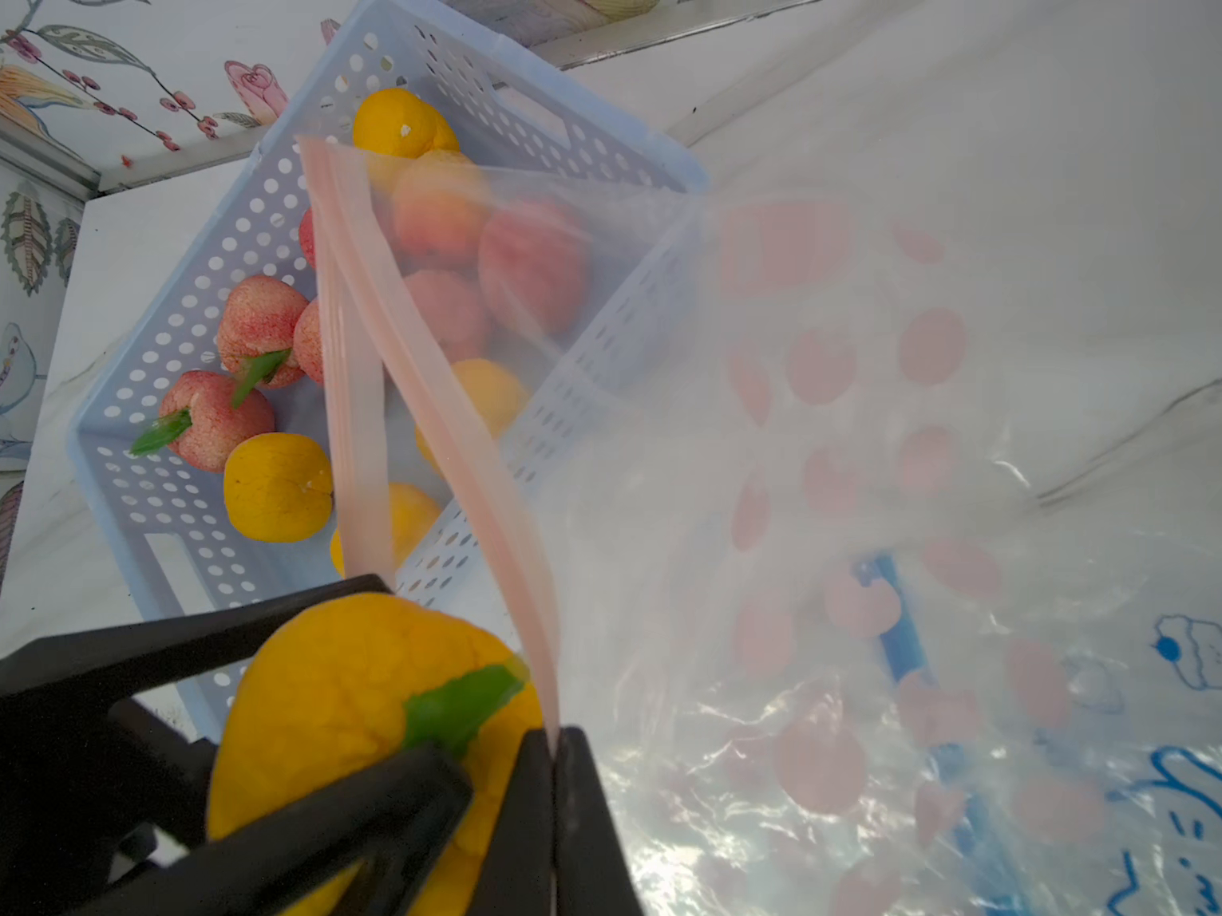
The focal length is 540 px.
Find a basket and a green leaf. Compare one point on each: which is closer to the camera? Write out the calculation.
Basket: at (527, 121), depth ≈ 28.7 cm
Green leaf: at (448, 712), depth ≈ 9.0 cm
Comparison: 9.0 < 28.7
Closer to the camera: green leaf
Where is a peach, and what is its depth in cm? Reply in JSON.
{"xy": [261, 313], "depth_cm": 32.7}
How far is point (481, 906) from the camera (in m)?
0.060
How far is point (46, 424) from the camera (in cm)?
49.6
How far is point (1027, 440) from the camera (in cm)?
23.2
